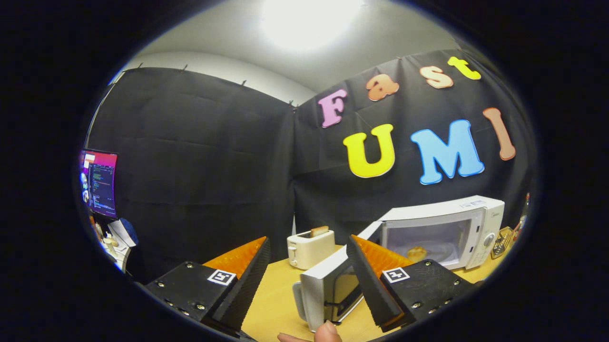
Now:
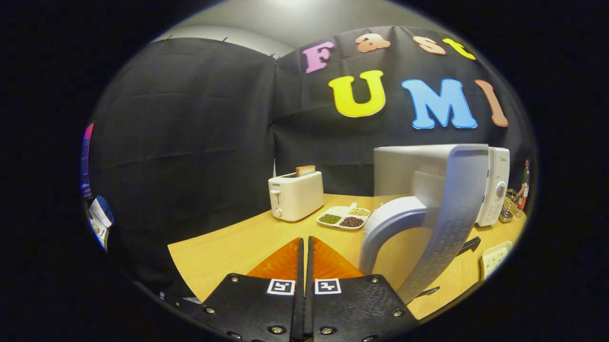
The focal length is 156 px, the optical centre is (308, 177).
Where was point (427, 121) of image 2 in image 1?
[434, 176]
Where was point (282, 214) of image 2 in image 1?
[297, 264]
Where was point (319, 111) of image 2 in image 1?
[335, 170]
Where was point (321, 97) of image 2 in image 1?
[337, 155]
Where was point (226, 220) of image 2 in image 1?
hidden
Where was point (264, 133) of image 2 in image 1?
[285, 187]
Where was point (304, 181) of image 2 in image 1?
[317, 241]
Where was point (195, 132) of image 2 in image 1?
[221, 184]
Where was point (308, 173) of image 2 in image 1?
[321, 233]
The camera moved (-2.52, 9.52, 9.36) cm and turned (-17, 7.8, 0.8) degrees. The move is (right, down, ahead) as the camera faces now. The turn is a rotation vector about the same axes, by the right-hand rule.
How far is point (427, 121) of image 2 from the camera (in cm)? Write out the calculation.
In image 1: (434, 176)
Lens distortion: too large to triangulate
Estimated depth ≈ 49.0 cm
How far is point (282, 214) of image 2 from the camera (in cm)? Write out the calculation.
In image 1: (297, 264)
Lens distortion: too large to triangulate
Estimated depth ≈ 51.9 cm
